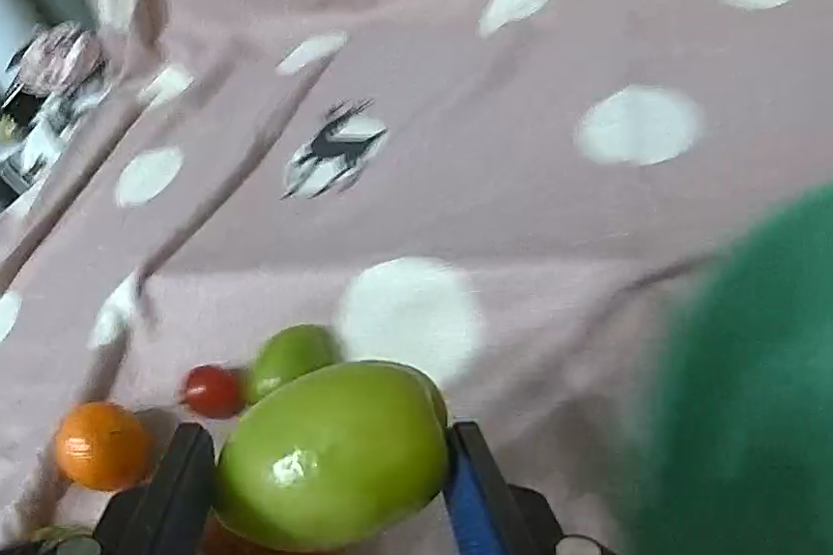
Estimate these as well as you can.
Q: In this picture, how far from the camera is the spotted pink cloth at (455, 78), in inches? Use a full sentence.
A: In camera coordinates, the spotted pink cloth at (455, 78) has a depth of 15.5 inches.
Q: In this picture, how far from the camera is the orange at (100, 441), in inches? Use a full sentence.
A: In camera coordinates, the orange at (100, 441) has a depth of 10.3 inches.
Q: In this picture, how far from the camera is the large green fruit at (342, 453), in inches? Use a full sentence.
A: In camera coordinates, the large green fruit at (342, 453) has a depth of 3.8 inches.
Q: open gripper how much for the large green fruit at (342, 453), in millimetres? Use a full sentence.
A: The span of the large green fruit at (342, 453) from edge to edge is 32 millimetres.
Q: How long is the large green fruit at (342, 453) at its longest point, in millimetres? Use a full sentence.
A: The real-world length of the large green fruit at (342, 453) comes to approximately 45 millimetres.
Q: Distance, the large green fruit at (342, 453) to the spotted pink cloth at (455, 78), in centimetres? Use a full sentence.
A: The actual distance between the large green fruit at (342, 453) and the spotted pink cloth at (455, 78) is close to 35.6 centimetres.
